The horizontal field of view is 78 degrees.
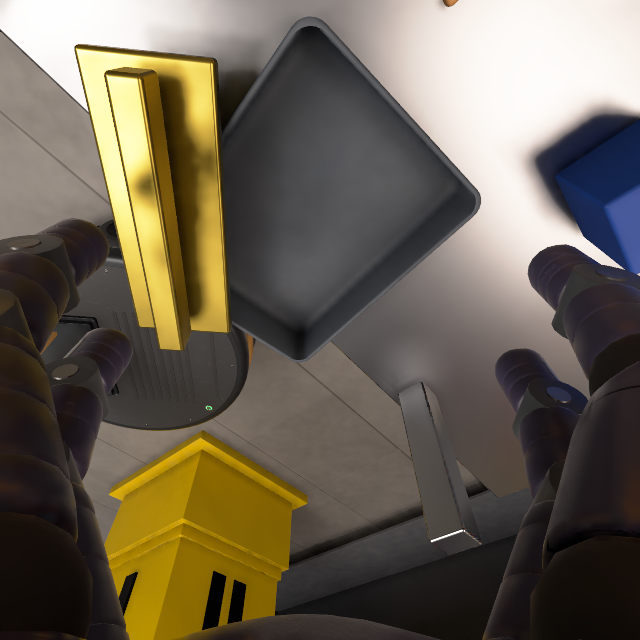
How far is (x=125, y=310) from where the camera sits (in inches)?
36.01

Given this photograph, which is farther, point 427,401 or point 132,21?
point 427,401

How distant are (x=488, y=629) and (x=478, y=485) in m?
2.006

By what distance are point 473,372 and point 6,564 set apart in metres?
0.319

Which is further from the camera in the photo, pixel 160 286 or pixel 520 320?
pixel 520 320

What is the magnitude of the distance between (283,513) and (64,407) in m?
1.839

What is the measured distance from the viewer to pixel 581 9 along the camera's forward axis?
0.594 ft

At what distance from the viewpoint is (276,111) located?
0.203 meters

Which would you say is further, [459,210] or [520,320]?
[520,320]

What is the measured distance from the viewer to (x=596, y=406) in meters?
0.069

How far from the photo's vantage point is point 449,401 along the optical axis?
0.338 meters

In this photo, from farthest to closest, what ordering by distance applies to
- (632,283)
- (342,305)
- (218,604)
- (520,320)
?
(218,604) → (520,320) → (342,305) → (632,283)

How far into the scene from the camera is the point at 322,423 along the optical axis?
61.39 inches

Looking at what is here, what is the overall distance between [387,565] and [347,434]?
1020 mm

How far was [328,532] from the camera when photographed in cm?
208.9

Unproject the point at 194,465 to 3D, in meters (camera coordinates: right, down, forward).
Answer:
(-0.490, 0.568, 1.544)

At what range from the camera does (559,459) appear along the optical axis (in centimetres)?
11.1

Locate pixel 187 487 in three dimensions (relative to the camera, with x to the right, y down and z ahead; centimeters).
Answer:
(-49.4, 62.4, 147.4)

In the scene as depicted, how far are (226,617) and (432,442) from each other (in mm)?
1452

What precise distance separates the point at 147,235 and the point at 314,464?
1687mm

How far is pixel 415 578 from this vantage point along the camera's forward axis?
2086 mm

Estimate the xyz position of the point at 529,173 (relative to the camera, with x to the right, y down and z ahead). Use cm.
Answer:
(11.9, -8.3, 22.5)

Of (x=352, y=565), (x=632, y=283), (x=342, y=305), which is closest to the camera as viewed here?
(x=632, y=283)
